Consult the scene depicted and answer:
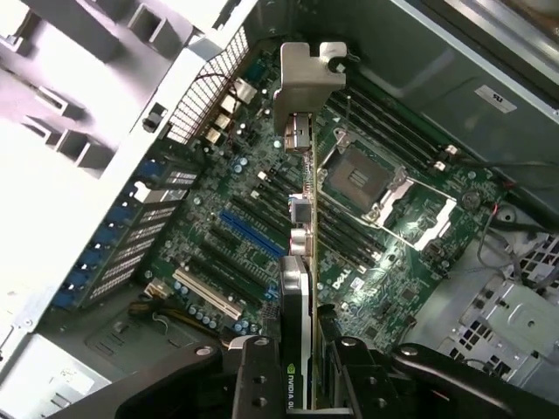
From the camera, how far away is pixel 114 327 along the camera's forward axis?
29.9cm

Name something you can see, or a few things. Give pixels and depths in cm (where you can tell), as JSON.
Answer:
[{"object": "processor socket", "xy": [358, 178], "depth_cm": 37.3}, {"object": "gpu", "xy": [297, 261]}]

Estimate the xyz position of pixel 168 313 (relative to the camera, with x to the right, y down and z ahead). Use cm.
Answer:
(-11.8, 10.7, 36.5)

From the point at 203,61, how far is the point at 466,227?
1.050 ft

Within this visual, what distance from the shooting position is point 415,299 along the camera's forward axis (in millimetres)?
383

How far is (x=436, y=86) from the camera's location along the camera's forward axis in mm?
299

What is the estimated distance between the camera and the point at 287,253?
378mm

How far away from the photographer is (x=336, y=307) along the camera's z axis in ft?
1.26

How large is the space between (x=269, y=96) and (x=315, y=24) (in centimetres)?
8.2

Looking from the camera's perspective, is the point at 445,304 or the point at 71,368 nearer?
the point at 71,368

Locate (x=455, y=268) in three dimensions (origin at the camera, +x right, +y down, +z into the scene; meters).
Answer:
(0.198, 0.061, 0.383)

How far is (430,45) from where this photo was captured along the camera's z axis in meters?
0.25

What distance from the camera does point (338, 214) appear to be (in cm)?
37.5

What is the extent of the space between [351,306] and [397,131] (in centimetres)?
19.9

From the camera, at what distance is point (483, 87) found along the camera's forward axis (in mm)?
256

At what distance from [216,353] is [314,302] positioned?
2.13 inches

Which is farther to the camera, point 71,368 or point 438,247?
point 438,247

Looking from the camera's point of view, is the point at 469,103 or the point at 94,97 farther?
the point at 94,97
